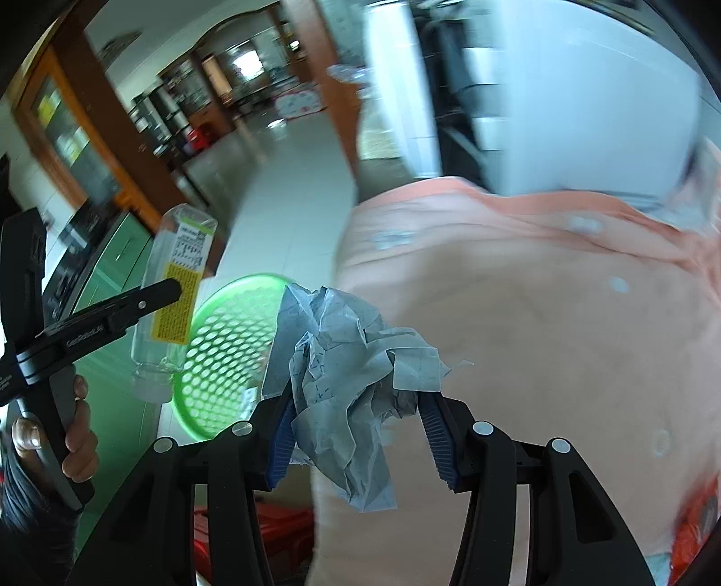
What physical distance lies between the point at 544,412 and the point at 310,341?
166 millimetres

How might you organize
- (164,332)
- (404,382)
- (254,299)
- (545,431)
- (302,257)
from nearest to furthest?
1. (404,382)
2. (545,431)
3. (164,332)
4. (254,299)
5. (302,257)

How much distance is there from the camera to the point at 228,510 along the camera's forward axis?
4.4 cm

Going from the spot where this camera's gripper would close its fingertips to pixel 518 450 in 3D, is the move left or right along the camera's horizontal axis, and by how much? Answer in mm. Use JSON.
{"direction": "right", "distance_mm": 48}

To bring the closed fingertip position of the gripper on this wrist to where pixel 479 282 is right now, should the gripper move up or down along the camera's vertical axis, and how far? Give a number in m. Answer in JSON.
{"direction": "up", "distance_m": 0.056}

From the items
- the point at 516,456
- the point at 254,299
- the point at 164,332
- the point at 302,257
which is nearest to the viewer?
the point at 516,456

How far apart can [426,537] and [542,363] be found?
0.150m

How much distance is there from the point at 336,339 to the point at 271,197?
2.099 meters

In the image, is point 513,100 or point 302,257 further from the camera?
point 302,257

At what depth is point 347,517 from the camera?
171mm

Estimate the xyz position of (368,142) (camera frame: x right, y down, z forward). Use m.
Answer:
(0.016, -0.274, 0.415)

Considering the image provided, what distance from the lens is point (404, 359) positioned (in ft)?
0.321

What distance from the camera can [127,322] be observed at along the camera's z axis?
0.126m

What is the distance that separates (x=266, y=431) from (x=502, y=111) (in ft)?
0.948

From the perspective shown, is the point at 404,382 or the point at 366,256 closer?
the point at 404,382

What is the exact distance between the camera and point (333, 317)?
0.367 feet

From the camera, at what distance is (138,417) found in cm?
112.4

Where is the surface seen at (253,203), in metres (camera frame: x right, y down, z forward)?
(-0.825, -0.797, 1.976)

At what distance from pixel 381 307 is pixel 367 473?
0.548ft

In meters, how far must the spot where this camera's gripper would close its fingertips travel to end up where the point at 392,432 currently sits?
0.085

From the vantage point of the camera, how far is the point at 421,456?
173mm

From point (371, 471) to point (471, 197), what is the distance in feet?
0.868

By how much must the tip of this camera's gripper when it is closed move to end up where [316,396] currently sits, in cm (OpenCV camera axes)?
(-1.6, -0.4, -3.4)

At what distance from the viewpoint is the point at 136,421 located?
3.615 ft

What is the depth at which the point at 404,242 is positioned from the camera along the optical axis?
0.261 meters

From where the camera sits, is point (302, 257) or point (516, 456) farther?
point (302, 257)

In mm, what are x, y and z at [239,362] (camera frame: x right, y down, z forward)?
(-227, 108, 493)
